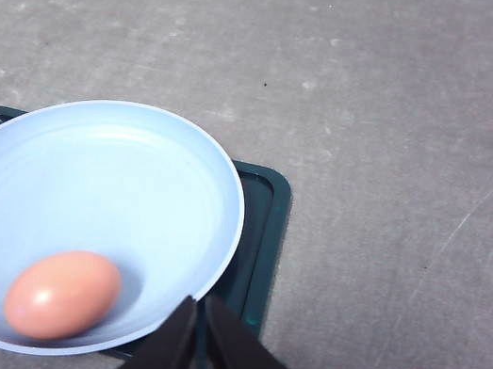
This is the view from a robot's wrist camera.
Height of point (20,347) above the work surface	1.4 inches.
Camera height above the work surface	9.3 inches.
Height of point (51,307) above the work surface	1.7 inches.
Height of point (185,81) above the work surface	0.0 inches.
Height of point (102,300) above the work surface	1.3 inches.
